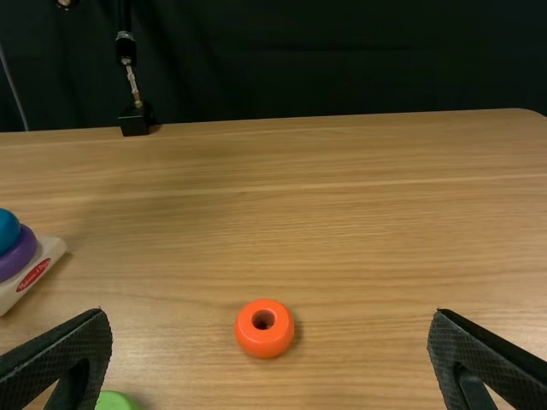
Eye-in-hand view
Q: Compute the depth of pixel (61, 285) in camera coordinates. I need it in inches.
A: That's 11.9 in.
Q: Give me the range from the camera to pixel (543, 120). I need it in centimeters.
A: The camera is 54.5 cm from pixel (543, 120).
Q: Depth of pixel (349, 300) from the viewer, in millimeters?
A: Roughly 276 mm from the viewpoint.
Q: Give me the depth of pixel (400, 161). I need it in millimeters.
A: 459 mm.
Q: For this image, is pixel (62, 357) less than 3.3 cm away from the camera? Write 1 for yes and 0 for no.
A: 0
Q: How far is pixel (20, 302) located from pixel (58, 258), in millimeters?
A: Just about 49 mm.
